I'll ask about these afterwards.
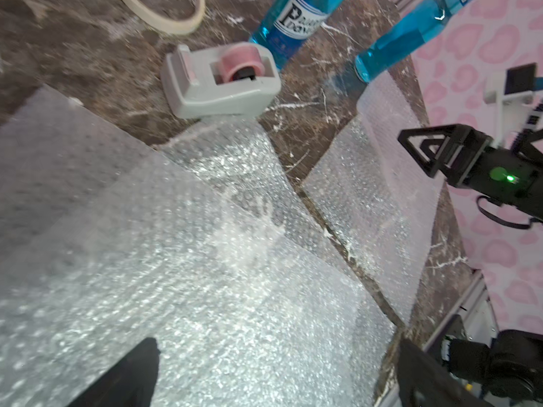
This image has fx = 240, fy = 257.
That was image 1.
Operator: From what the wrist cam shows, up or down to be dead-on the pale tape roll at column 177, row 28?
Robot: Up.
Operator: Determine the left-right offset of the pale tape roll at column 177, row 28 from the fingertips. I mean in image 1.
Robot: 103 mm to the left.
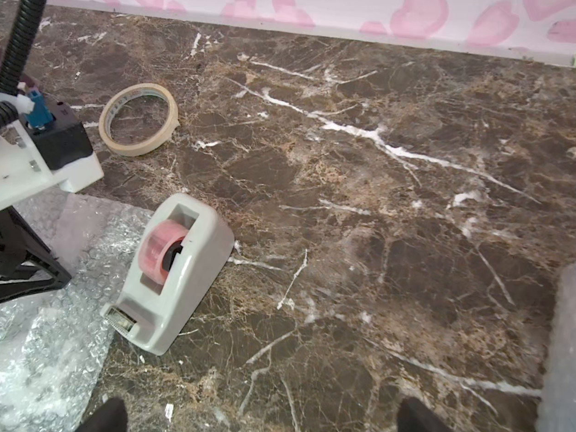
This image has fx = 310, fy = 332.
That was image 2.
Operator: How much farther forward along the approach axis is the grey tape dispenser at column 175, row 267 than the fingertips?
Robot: Approximately 140 mm.
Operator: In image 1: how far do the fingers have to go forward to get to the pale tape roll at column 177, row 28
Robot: Approximately 248 mm.
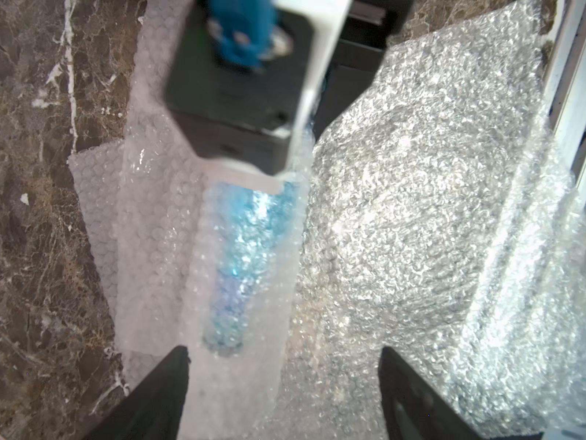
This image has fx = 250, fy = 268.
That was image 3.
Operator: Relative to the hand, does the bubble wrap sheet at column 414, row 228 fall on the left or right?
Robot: Right.
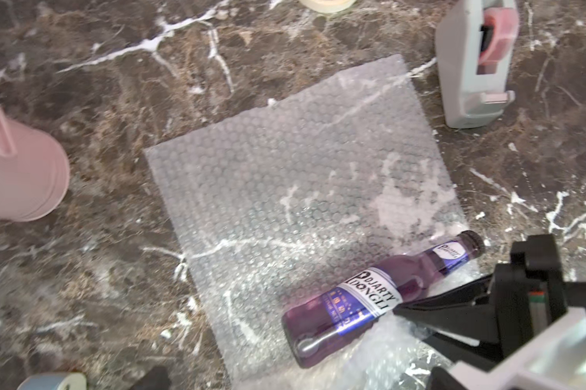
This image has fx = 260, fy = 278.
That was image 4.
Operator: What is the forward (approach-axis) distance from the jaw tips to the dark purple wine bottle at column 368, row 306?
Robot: Approximately 120 mm.
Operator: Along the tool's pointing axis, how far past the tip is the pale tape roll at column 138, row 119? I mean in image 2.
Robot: Approximately 320 mm.
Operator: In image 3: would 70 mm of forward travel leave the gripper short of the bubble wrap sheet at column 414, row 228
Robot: Yes.
